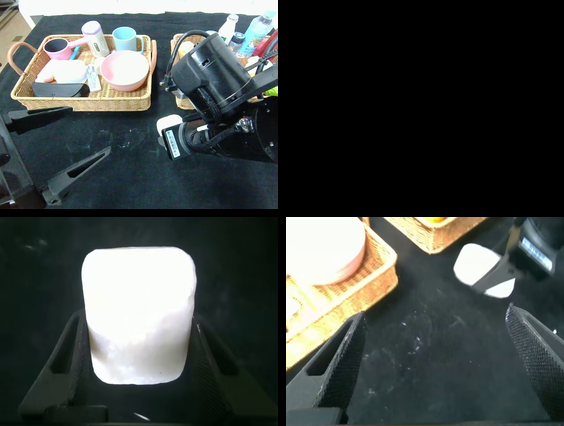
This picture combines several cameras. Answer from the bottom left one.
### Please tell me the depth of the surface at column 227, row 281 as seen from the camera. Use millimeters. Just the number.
190

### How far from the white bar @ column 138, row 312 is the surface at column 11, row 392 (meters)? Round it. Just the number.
0.25

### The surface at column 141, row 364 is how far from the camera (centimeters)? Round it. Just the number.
12

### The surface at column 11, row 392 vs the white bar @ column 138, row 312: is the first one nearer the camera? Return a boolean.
False

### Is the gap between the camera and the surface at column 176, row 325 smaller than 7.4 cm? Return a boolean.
False

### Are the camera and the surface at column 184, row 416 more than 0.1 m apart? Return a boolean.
True

